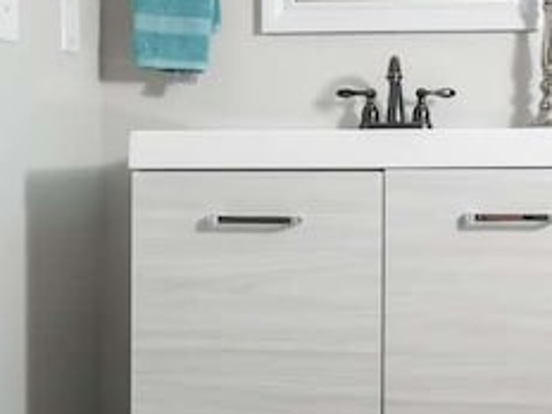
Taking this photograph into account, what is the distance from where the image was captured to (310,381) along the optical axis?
1.44m

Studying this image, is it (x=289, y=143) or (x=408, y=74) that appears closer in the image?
(x=289, y=143)

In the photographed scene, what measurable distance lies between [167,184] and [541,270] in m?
0.55

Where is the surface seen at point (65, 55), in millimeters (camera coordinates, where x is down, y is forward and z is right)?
(-267, 1890, -370)

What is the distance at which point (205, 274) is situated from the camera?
1.45 m

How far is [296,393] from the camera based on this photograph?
1439 millimetres

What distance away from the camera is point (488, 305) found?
1.41 m

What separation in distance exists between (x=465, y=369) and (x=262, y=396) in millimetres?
294

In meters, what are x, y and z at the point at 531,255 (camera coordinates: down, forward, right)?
(0.07, 1.39, 0.36)

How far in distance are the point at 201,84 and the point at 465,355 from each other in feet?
2.92

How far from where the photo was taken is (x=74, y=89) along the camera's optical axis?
193 cm

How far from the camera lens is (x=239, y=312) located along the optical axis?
1.45 metres

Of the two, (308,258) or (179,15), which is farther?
(179,15)

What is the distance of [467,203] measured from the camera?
1409 millimetres

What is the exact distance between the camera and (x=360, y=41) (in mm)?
1999

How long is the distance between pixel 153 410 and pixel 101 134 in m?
0.77

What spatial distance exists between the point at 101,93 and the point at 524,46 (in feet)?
2.77

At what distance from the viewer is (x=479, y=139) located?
140cm

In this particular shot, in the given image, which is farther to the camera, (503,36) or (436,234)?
(503,36)

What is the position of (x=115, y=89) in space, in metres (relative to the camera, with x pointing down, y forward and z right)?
(-0.23, 2.08, -0.31)

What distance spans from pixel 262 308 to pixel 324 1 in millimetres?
790
